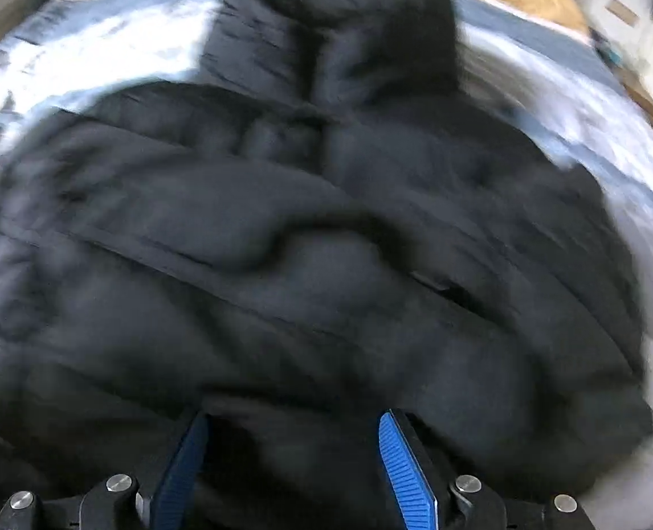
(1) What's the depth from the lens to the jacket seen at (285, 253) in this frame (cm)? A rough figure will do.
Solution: 13 cm.
